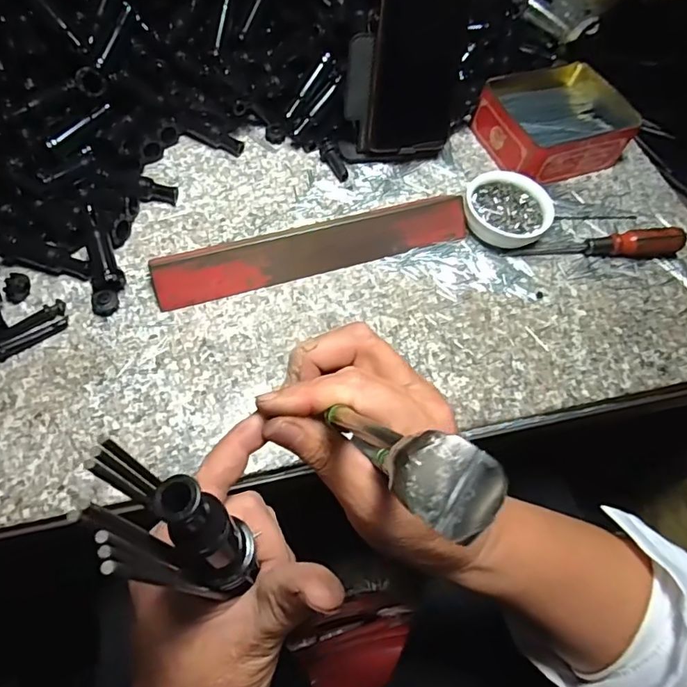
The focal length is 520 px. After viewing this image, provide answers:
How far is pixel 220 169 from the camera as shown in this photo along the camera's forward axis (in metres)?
0.46

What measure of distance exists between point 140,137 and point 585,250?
1.305 feet

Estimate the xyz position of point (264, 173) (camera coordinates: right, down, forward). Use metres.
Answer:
(-0.072, -0.155, 0.462)

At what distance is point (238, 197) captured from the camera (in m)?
0.45

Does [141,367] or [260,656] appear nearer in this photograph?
[260,656]

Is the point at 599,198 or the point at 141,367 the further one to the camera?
the point at 599,198

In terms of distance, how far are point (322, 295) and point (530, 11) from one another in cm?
48.2

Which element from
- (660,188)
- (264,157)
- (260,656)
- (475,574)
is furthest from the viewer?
(660,188)

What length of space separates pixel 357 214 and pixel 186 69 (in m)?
0.20

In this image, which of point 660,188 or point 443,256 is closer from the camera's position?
point 443,256

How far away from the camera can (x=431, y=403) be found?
22.7 cm

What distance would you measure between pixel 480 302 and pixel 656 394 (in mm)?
149

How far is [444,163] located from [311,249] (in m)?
0.18

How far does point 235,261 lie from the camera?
38.8cm

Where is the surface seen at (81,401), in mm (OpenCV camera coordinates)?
(-176, 39, 340)

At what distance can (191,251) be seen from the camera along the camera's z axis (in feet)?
1.33

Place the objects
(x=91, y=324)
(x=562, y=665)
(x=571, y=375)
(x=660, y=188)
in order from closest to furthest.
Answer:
1. (x=562, y=665)
2. (x=91, y=324)
3. (x=571, y=375)
4. (x=660, y=188)

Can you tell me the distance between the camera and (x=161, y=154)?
454 millimetres

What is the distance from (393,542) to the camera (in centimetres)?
23.3

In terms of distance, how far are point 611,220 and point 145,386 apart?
0.43 meters

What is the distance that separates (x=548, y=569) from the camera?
0.27 metres

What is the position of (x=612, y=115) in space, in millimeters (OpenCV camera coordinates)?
(261, -222, 515)

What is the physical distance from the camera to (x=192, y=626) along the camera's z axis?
0.630 ft
